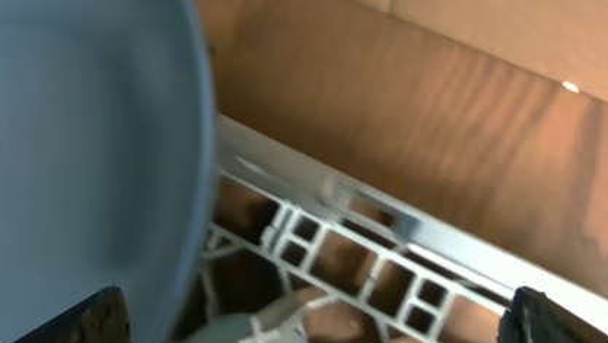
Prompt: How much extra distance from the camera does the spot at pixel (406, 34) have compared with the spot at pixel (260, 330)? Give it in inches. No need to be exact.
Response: 4in

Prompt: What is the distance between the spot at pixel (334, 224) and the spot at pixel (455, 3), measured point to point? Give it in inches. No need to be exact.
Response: 5in

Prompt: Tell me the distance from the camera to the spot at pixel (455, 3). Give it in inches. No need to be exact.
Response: 9in

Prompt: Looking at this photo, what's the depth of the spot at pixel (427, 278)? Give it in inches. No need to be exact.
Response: 9in

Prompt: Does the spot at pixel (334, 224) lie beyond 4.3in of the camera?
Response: yes

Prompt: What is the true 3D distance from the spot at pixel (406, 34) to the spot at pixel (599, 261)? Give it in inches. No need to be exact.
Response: 6in

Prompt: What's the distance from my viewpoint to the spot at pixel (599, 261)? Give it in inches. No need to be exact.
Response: 9in

